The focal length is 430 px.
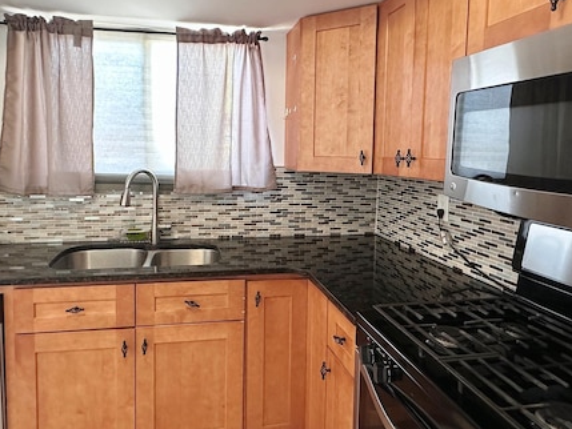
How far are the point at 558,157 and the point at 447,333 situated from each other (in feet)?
1.73

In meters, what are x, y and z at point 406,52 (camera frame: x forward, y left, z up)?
(1.70, -0.49, 0.66)

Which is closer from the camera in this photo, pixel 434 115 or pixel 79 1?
pixel 434 115

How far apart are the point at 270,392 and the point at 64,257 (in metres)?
1.23

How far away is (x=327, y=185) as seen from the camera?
255 cm

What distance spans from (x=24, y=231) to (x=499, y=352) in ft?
7.39

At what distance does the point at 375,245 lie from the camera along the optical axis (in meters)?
2.39

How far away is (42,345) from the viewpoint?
177 cm

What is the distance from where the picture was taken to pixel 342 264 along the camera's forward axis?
78.9 inches

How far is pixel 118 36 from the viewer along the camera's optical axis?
223 cm

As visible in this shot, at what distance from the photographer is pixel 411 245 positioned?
2.22 m

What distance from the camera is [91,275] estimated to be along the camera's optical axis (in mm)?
1774

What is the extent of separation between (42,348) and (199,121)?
4.23 feet

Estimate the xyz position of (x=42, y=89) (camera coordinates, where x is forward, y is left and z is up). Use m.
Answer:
(2.08, 1.23, 0.63)

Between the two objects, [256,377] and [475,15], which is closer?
[475,15]

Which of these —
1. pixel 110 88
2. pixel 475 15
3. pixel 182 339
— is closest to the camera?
pixel 475 15

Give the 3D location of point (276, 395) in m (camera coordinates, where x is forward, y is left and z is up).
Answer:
(2.02, 0.05, -0.82)

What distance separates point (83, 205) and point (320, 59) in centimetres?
148

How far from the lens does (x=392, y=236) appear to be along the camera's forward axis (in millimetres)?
2445

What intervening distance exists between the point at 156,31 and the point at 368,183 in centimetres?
150

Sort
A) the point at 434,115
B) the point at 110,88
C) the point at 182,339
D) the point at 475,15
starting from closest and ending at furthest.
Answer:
the point at 475,15 → the point at 434,115 → the point at 182,339 → the point at 110,88

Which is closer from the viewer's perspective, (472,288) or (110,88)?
(472,288)

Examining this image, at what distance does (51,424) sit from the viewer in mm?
1834
